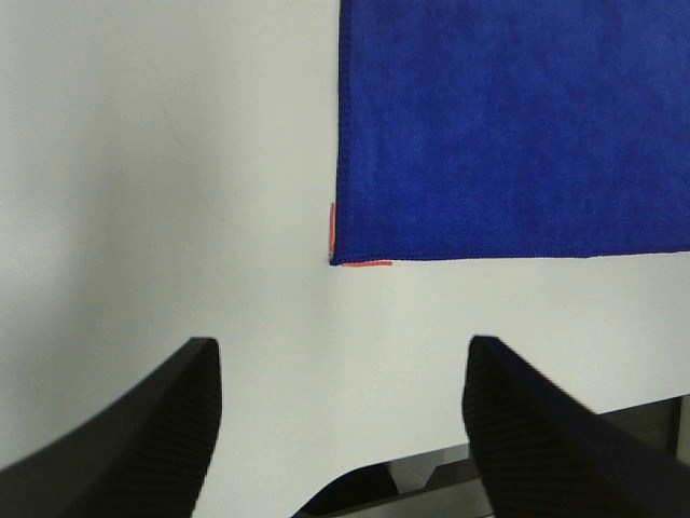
<question>Which is the more faraway one, the towel near x=518, y=120 or pixel x=92, y=142?
A. pixel x=92, y=142
B. the towel near x=518, y=120</question>
<answer>B</answer>
<question>What's the depth of pixel x=257, y=71 in this frame?
A. 10.5 cm
B. 6.9 cm
C. 15.9 cm
D. 24.1 cm</question>
<answer>D</answer>
<question>What is the range offset of pixel x=615, y=259 behind pixel x=249, y=41?
A. 21.8 cm
B. 10.4 cm</question>
<answer>B</answer>
<question>How far does pixel x=327, y=210 lie from the point of view of this shot?
A. 25.5 cm
B. 44.7 cm
C. 78.2 cm</question>
<answer>A</answer>
<question>When you look at this picture and think about how far things are from the camera, which would you say is nearer, pixel x=334, y=253 or pixel x=615, y=266?
A. pixel x=615, y=266
B. pixel x=334, y=253</question>
<answer>B</answer>
